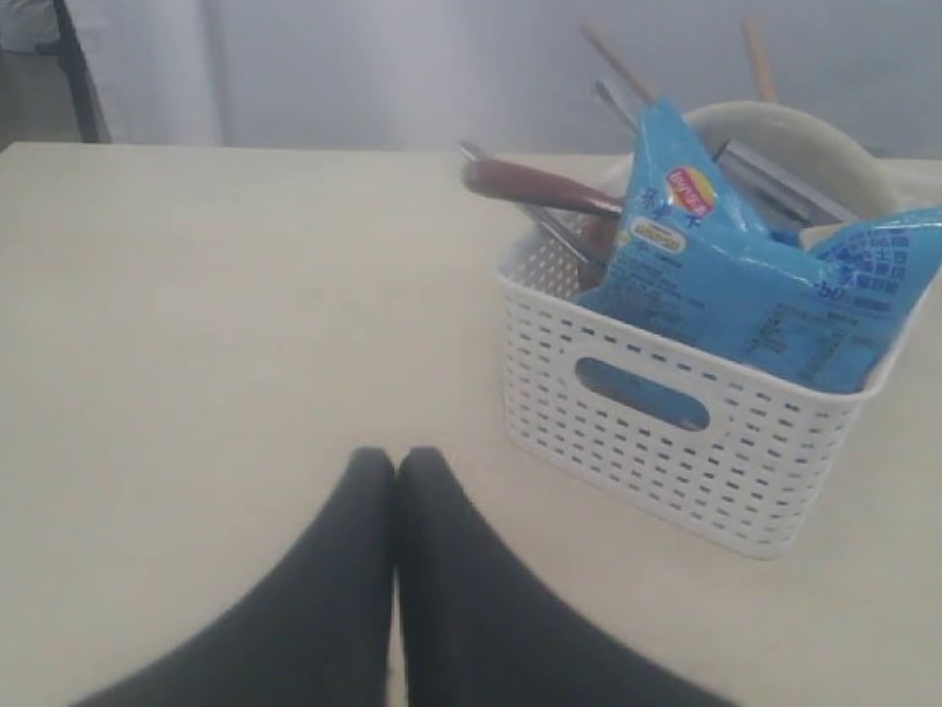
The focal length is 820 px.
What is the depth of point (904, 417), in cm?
42.0
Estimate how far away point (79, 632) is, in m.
0.316
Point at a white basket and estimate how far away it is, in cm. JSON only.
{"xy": [737, 482], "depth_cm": 32.1}
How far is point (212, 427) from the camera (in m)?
0.413
